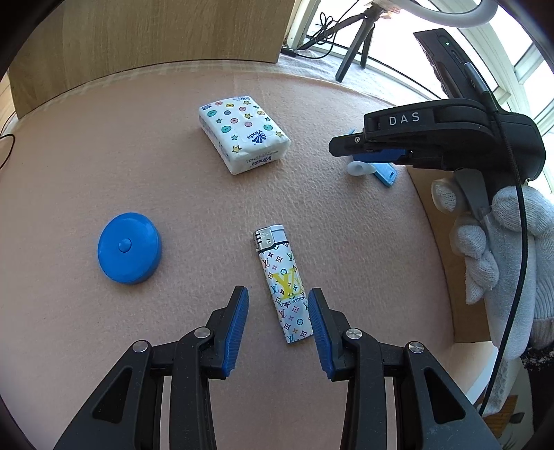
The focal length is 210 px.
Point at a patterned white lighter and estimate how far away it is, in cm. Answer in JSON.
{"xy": [279, 266], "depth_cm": 14.0}
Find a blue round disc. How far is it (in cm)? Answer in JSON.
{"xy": [130, 244], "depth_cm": 11.6}
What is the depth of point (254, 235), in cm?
15.0
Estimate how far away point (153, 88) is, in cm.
18.6
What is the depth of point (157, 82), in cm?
19.1
